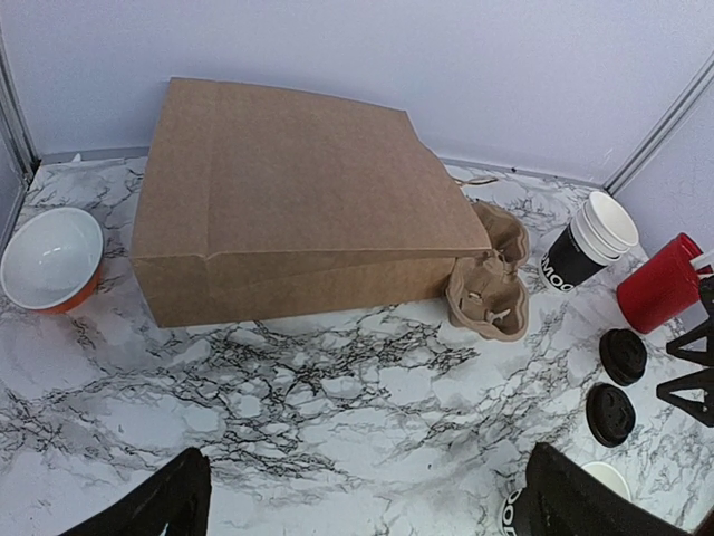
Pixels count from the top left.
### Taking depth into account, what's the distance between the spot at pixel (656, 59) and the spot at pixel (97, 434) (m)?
approximately 0.985 meters

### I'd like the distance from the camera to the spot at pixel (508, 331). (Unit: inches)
approximately 15.7 inches

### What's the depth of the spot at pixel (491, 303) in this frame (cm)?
approximately 45.0 centimeters

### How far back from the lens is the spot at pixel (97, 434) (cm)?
approximately 25.6 centimeters

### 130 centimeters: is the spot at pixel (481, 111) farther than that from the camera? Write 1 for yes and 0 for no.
0

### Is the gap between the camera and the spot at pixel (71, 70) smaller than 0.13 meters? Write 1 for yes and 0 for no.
0

